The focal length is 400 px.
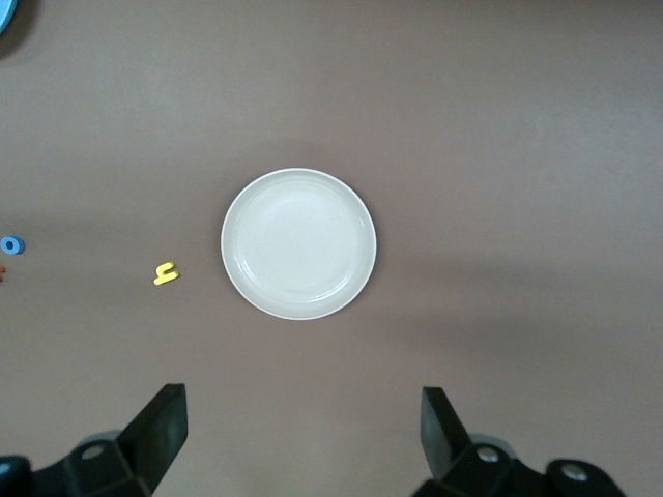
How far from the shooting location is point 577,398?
0.576 m

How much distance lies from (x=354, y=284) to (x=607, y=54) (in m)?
0.419

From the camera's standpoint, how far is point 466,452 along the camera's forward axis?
0.351 feet

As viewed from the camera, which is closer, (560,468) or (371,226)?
(560,468)

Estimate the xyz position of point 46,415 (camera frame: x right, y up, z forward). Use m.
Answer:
(-0.437, -0.252, 0.603)

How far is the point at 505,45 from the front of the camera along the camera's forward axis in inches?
18.97

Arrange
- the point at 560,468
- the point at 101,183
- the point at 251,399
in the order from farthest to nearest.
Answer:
the point at 251,399 → the point at 101,183 → the point at 560,468

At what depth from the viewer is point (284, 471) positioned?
0.614 m

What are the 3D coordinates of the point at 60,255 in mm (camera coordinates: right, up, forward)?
(-377, -7, 548)

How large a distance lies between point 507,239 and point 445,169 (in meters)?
0.126

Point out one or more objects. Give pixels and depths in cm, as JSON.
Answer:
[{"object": "beige plate", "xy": [298, 243], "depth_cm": 53.2}]

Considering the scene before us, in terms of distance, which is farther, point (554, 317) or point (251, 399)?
point (251, 399)

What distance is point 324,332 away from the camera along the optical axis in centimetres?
56.4

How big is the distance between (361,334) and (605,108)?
1.402 ft

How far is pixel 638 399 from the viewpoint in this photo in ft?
1.886

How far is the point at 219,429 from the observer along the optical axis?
0.601 metres

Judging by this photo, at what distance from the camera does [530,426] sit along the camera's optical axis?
0.587 m

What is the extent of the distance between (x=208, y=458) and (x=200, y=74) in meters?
0.553
